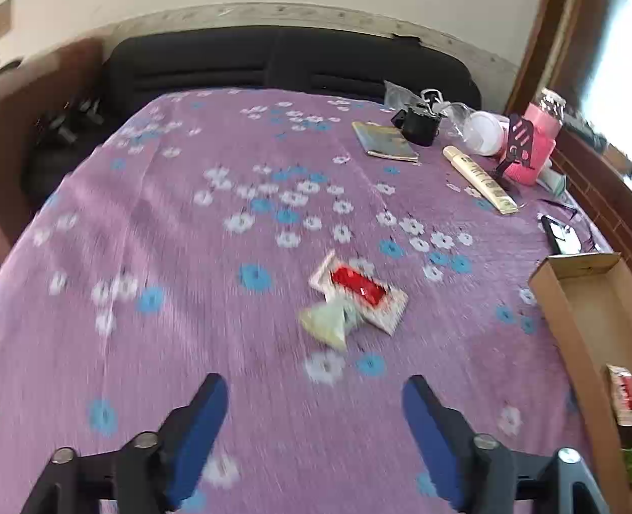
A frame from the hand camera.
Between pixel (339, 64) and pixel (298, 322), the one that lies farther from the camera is pixel (339, 64).
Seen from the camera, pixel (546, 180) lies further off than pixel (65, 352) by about 30 centimeters.
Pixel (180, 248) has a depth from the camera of 25 centimeters.
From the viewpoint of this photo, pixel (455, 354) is 21 centimeters away.
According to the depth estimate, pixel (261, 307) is 22 centimeters from the camera.
